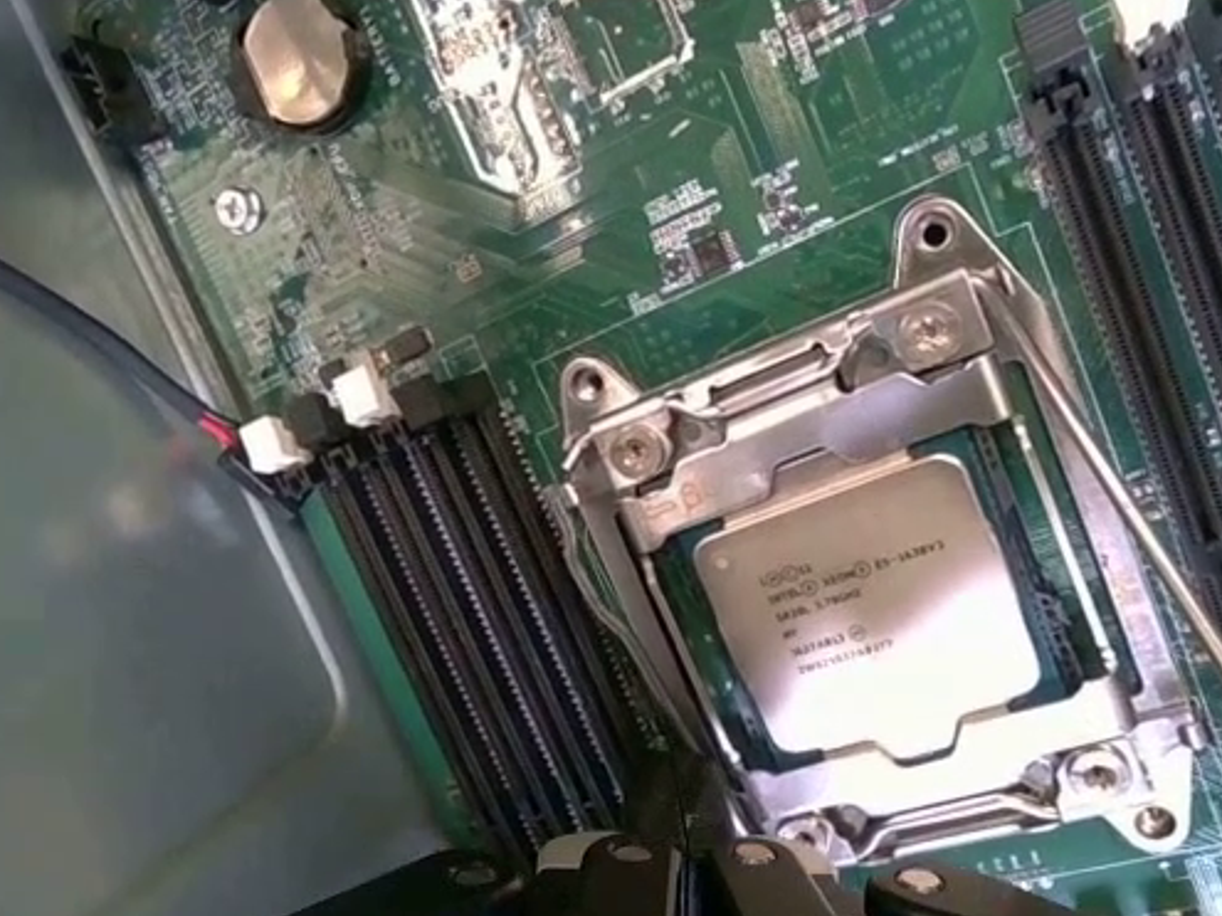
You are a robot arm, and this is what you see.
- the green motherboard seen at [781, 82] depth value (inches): 5.5
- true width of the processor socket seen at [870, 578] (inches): 1.7
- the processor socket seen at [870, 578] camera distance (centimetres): 14.5
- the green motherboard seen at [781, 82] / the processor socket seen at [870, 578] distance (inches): 2.9
